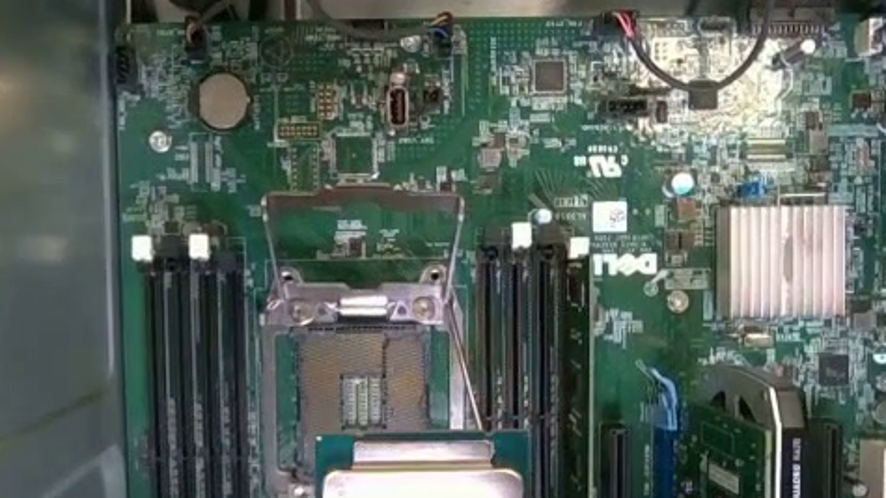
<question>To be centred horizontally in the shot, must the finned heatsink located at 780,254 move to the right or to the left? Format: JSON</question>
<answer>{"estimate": "left"}</answer>
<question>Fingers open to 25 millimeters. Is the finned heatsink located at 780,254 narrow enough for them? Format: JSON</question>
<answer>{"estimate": false}</answer>
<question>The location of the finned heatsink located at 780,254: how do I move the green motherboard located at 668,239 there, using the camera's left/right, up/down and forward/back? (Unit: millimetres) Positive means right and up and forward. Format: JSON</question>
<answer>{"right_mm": 38, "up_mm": -6, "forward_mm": -9}</answer>
